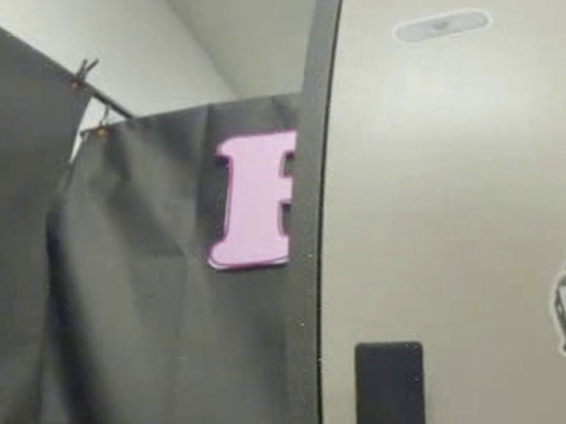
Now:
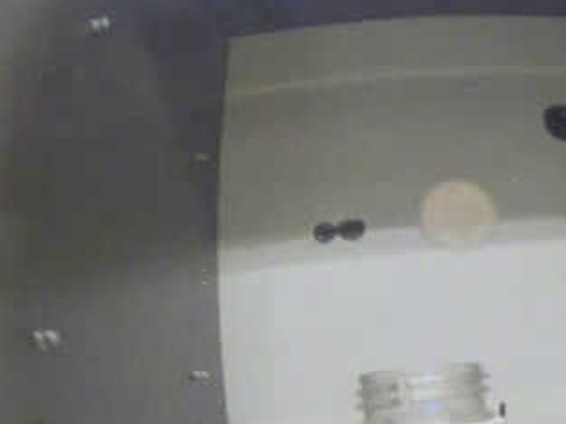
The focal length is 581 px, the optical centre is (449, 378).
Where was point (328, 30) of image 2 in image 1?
hidden
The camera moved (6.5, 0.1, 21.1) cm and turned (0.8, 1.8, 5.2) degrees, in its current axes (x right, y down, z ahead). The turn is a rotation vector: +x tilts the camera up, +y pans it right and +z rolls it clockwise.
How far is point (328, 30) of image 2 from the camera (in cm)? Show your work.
In image 1: hidden, so can't triangulate
Estimated depth: about 43.2 cm
